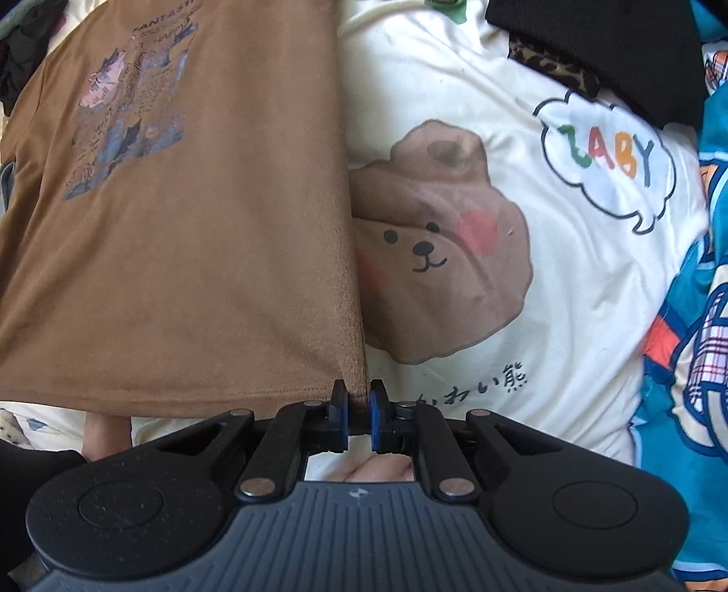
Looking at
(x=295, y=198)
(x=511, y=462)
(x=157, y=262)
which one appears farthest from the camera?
(x=157, y=262)

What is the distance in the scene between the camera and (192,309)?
20.6 cm

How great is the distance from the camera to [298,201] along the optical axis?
0.644 feet

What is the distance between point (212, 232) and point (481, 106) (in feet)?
0.79

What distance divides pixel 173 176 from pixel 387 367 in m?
0.24

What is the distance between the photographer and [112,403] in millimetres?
195

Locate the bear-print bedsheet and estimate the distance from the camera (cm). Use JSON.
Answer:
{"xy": [569, 296], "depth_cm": 24.5}

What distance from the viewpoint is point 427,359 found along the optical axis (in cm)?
26.7

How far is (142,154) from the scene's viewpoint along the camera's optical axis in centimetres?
23.8

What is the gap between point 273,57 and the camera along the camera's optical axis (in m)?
0.22

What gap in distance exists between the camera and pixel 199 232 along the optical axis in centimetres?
21.7

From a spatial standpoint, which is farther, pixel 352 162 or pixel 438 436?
pixel 352 162

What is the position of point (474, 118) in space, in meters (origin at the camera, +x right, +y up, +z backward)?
(0.096, 0.161, -0.242)

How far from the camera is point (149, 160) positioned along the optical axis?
23.6cm

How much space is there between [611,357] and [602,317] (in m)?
0.04

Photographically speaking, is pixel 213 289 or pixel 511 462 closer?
pixel 511 462

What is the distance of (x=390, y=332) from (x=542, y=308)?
128mm

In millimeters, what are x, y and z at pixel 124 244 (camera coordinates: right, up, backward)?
(-201, 54, -232)
